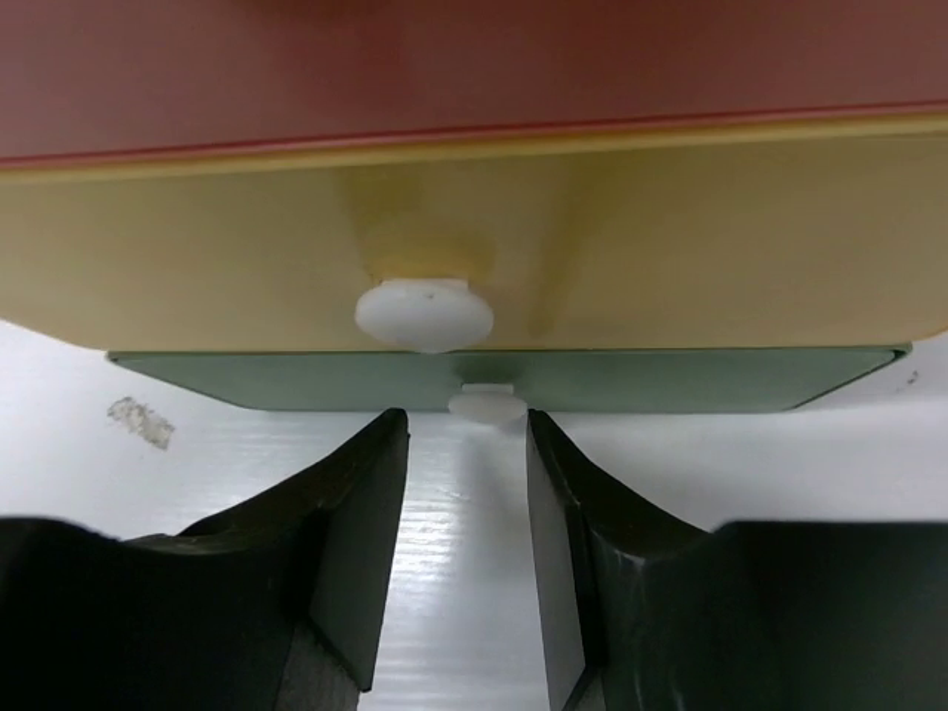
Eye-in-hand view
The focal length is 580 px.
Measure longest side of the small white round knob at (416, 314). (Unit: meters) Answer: 0.021 m
